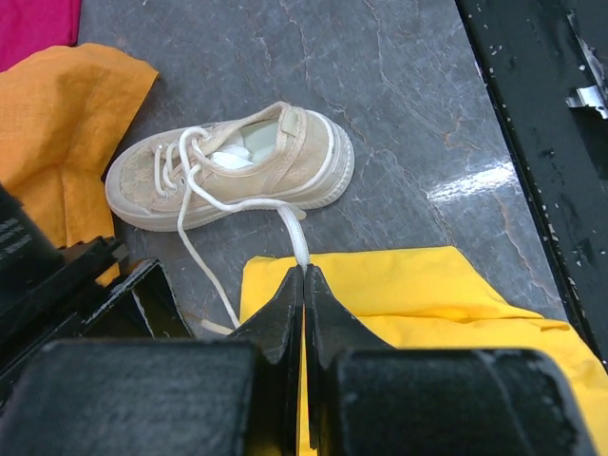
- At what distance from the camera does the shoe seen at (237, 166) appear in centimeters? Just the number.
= 28.2
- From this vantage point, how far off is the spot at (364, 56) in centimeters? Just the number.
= 33.9
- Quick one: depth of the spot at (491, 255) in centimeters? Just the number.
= 27.8
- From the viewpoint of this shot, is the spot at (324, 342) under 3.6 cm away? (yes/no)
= No
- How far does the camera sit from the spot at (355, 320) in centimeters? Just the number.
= 9.4
